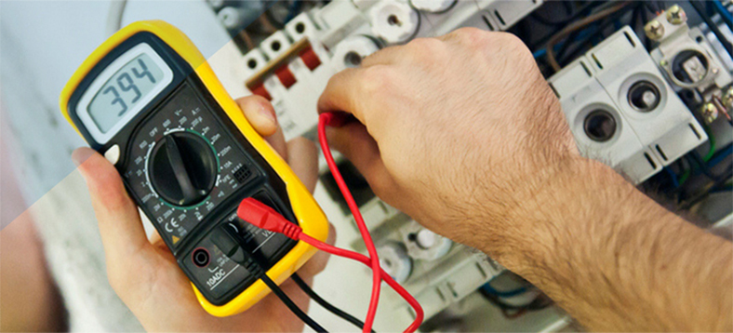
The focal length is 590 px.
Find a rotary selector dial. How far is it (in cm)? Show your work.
Pixel: (182, 168)
Edges: (178, 131), (188, 206)
Size in the image = √((188 - 178)² + (206 - 131)²) = 76 px
Actual size ≈ 3.3 cm
Distance = focal length × actual size / size in the image = 590 × 3.3 / 76 = 25.6 cm
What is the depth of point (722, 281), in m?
0.205
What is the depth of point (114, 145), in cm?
26.3
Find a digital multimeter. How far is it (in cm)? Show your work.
Pixel: (189, 160)
Edges: (105, 43), (278, 283)
Size in the image = √((278 - 105)² + (283 - 43)²) = 296 px
Actual size ≈ 13.0 cm
Distance = focal length × actual size / size in the image = 590 × 13.0 / 296 = 25.9 cm
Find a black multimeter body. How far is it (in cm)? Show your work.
Pixel: (220, 186)
Edges: (120, 45), (254, 281)
Size in the image = √((254 - 120)² + (281 - 45)²) = 271 px
Actual size ≈ 12.0 cm
Distance = focal length × actual size / size in the image = 590 × 12.0 / 271 = 26.1 cm
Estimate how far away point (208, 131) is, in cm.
26.2
